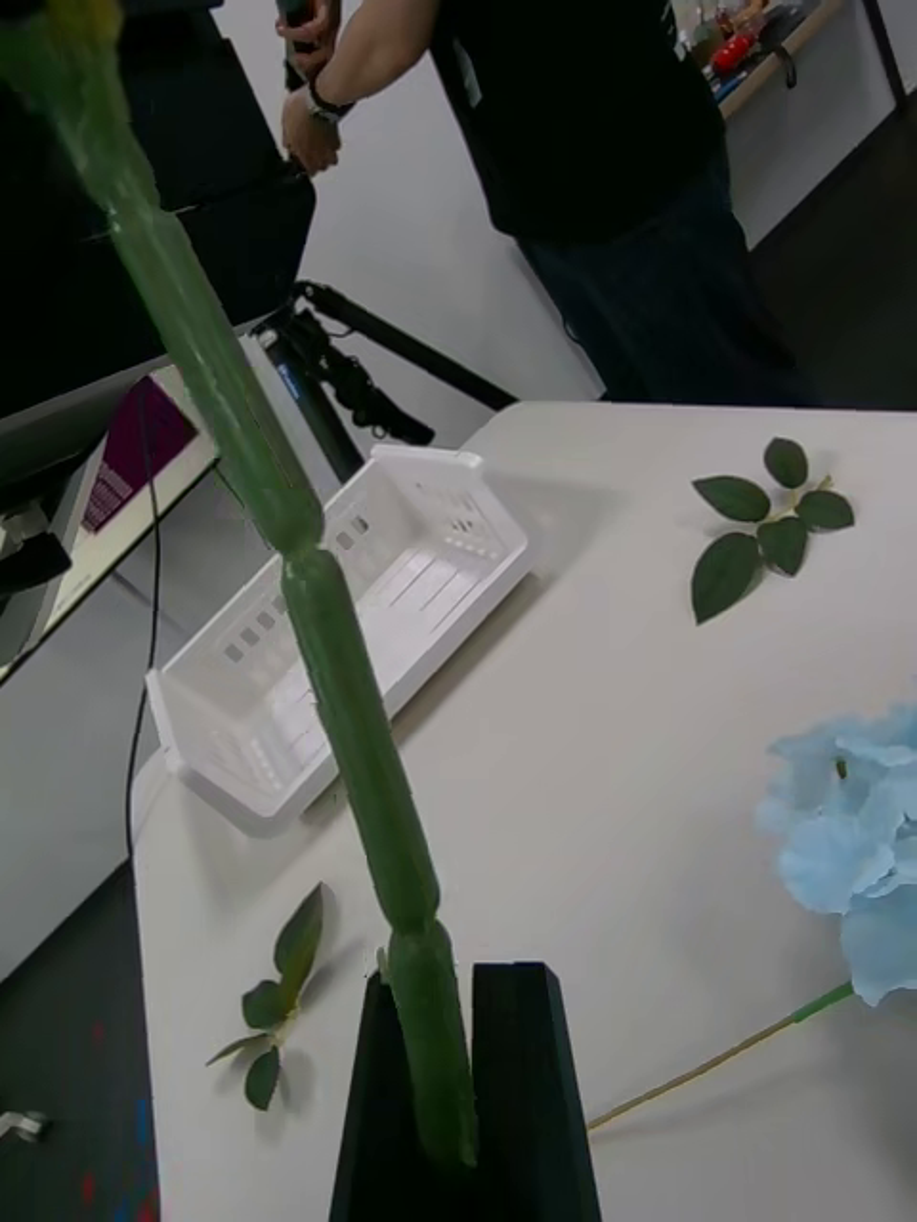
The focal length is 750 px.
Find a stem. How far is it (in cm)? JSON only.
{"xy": [692, 1075], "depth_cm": 32.5}
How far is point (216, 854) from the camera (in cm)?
70.2
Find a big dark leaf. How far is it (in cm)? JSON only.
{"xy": [725, 569], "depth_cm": 52.0}
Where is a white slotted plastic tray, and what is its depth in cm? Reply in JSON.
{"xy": [419, 554], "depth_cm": 84.6}
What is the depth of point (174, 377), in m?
1.926
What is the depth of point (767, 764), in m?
0.410
